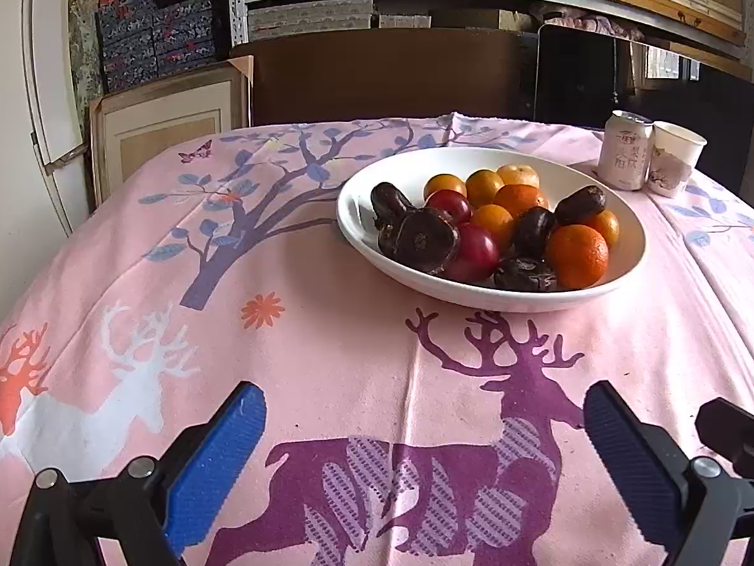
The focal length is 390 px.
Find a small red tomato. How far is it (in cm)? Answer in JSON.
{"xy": [448, 202], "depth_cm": 28.9}
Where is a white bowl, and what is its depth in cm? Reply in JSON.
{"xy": [405, 170], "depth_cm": 38.0}
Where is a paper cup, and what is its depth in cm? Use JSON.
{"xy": [676, 150], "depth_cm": 37.8}
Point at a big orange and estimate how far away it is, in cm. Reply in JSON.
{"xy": [574, 250], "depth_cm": 24.3}
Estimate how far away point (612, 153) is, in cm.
41.7
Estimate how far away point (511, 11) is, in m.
1.08
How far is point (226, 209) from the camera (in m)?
0.36
